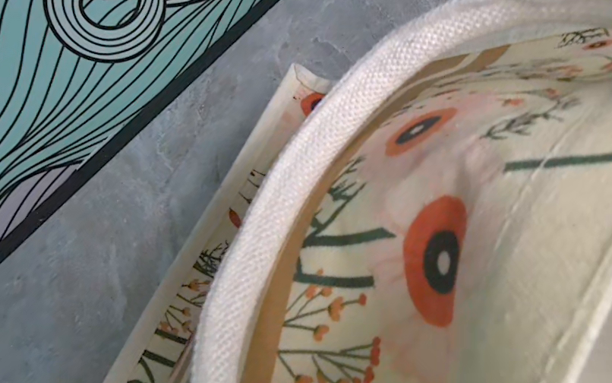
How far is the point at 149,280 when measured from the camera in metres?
0.484

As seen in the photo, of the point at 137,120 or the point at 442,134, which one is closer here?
the point at 442,134

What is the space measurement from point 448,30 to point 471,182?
0.041 meters

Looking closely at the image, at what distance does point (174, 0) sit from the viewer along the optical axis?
0.587 metres

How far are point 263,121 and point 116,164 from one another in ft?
0.460

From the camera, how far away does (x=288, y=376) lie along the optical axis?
0.154 meters

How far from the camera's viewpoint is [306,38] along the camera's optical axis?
584mm

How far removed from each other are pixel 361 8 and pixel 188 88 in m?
0.197

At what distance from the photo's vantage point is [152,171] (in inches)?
21.25

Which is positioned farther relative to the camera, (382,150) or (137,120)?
(137,120)

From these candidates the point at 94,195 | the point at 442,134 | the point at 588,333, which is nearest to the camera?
the point at 588,333

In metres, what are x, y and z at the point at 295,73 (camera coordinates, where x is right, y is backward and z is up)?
(-0.003, -0.560, 0.110)

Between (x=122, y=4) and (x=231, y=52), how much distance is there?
98mm

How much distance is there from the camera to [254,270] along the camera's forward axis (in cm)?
15.1

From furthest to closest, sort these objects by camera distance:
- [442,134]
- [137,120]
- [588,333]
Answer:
[137,120] → [442,134] → [588,333]

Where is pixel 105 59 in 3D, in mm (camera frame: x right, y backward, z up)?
(-176, -572, 111)

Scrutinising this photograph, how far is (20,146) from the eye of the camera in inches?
21.82

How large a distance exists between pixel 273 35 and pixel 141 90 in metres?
0.143

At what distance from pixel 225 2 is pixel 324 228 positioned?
503 millimetres

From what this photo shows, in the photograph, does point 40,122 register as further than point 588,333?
Yes

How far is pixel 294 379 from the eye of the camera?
15.3 cm

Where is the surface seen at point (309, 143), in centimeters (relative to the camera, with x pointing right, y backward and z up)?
(0.3, -15.7, 1.3)

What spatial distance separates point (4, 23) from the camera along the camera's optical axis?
51.2 cm
